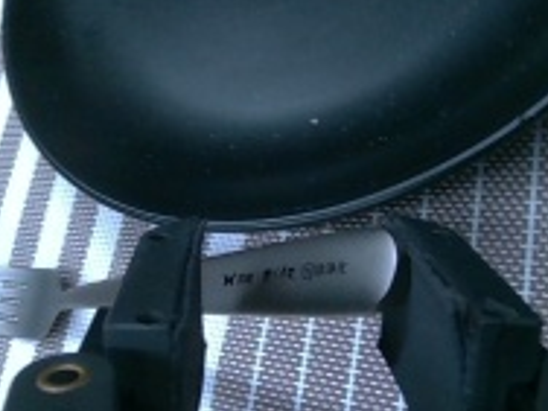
Is the separation between the surface at (x=377, y=269) and the camera under 20 cm?

yes

Range to the surface at (x=281, y=167)? Answer in centimeters.

about 17.1 cm

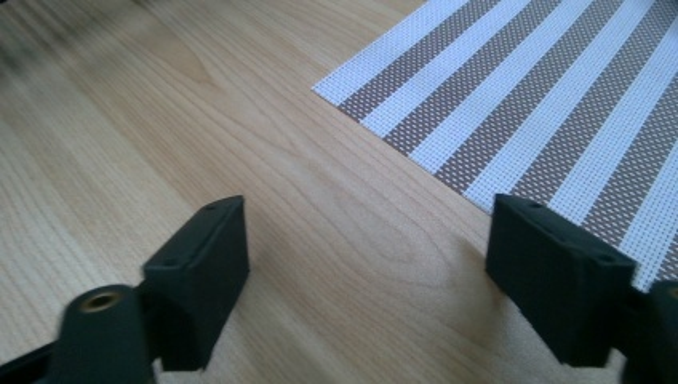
Is the separation between the surface at (x=406, y=180) and the camera under 19 cm?

yes

Range to the striped placemat at (x=542, y=103)? Answer in centimeters.

about 13.5 cm

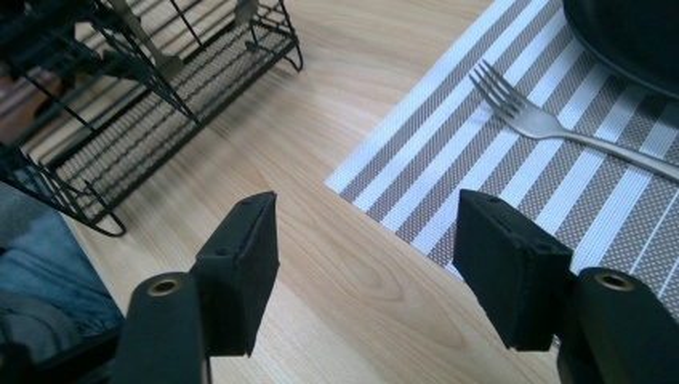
Is the separation between the fork at (x=543, y=124) and the camera under 10 cm?

no

Range to the surface at (x=21, y=269)? Answer in centimeters.

about 30.9 cm

